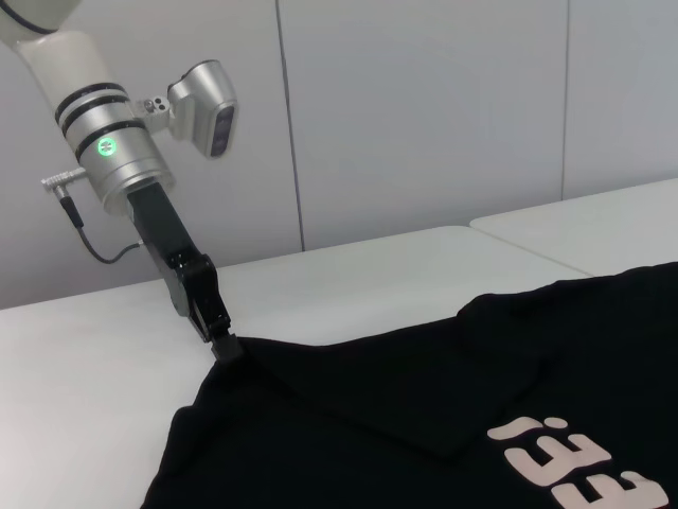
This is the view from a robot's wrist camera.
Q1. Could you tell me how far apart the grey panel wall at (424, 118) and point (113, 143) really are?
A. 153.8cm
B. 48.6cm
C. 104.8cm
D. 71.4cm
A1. B

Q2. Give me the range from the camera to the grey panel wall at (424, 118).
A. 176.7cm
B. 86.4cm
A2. B

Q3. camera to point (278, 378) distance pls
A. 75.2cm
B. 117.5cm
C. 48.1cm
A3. C

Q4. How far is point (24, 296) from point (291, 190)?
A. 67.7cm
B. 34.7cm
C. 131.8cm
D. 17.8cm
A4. B

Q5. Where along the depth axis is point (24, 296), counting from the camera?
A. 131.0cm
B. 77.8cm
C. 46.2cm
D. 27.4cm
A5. B

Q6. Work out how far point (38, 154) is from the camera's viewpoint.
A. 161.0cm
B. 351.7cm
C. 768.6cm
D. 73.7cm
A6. D

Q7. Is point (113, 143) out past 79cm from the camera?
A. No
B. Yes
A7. A

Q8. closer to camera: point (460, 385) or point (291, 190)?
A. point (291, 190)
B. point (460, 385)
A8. B

